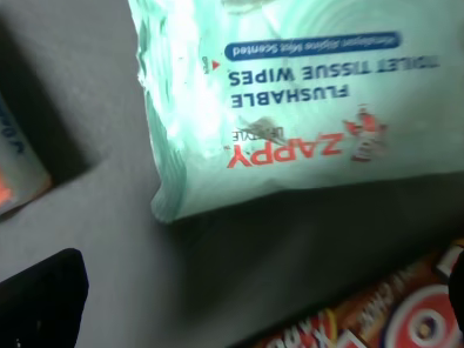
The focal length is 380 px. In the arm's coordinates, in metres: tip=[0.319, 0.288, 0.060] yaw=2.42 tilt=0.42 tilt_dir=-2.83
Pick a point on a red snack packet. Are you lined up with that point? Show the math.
Red snack packet: pixel (416, 307)
Spot straight below the gripper: (239, 227)
Gap right in the picture ≈ 0.059 m
Gap up in the picture ≈ -0.028 m
Picture right, in the arm's axes = (cos(yaw), sin(yaw)) = (cos(2.42), sin(2.42)) = (-0.751, 0.661)
Picture up, in the arm's axes = (-sin(yaw), cos(yaw)) = (-0.661, -0.751)
Move = gap right × picture right + gap up × picture up = 0.059 × (-0.751, 0.661) + (-0.028) × (-0.661, -0.751) = (-0.026, 0.060) m
Target = tip + move = (0.319, 0.288) + (-0.026, 0.060) = (0.293, 0.348) m
Distance to move = √((-0.026)² + 0.060²) = 0.065 m
Lined up (within 0.02 m)? 0.065 ≥ 0.02, so no
